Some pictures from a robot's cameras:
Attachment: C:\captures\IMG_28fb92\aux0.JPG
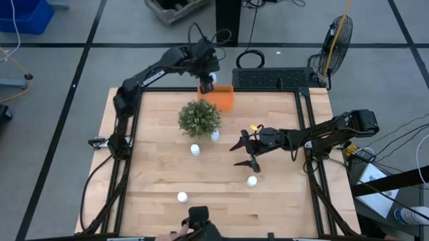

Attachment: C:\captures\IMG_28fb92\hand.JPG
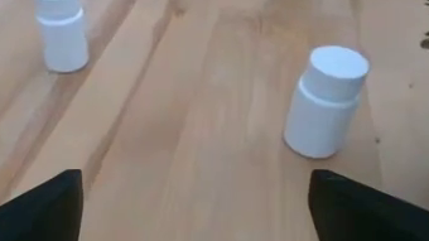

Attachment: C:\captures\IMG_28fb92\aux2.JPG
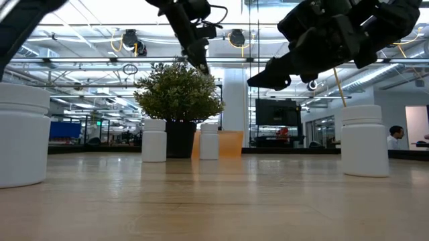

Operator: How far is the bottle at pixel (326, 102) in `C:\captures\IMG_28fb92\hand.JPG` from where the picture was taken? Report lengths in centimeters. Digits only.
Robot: 26.8
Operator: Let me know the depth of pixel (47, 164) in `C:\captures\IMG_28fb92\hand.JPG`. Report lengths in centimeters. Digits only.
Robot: 27.1
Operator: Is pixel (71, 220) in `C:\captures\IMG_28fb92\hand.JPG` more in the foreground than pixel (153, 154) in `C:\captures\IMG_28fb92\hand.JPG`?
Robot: Yep.
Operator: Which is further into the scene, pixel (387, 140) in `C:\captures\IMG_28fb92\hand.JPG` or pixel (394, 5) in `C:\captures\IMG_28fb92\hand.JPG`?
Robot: pixel (394, 5) in `C:\captures\IMG_28fb92\hand.JPG`
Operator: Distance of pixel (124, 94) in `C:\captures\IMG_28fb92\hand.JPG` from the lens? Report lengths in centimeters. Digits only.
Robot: 33.4
